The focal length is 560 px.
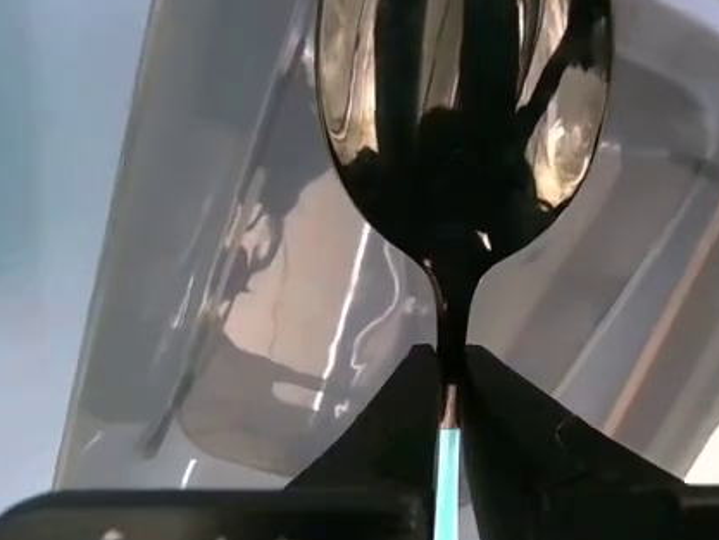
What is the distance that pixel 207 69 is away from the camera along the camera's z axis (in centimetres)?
15.3

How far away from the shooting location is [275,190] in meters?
0.17

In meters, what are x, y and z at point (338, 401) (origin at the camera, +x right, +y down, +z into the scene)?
(-0.007, 0.047, 0.201)

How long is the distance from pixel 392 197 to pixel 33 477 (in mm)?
206

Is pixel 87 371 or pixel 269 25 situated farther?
pixel 87 371

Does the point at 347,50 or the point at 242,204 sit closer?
the point at 347,50

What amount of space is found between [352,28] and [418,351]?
0.05m

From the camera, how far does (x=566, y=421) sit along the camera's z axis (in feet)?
0.23

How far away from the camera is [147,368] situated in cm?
19.8

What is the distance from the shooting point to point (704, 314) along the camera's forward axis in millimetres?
178

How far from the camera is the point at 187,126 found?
160 mm

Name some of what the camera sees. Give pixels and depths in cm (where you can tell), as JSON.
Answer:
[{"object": "teal handle", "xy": [445, 459]}, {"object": "dark-bowled spoon", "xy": [459, 92], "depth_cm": 8.5}, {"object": "grey bin", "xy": [288, 318], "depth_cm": 18.6}]

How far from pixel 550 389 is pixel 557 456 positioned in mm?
142

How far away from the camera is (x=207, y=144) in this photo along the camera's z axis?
162mm

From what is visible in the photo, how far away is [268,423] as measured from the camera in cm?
20.5

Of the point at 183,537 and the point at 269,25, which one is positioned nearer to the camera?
the point at 183,537

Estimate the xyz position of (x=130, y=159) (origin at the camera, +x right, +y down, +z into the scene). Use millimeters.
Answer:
(-65, -31, 165)

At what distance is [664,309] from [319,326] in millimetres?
115
